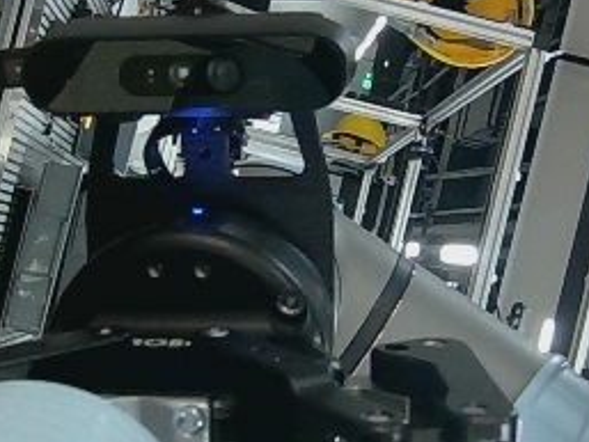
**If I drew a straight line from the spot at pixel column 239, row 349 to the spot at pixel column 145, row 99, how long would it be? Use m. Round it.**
0.09 m

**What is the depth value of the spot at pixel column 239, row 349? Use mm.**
225 mm

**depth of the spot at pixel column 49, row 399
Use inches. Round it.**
7 in

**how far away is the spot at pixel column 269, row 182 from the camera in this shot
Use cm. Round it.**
29 cm

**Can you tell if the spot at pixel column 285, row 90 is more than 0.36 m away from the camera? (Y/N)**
N

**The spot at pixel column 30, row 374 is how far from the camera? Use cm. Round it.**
23 cm

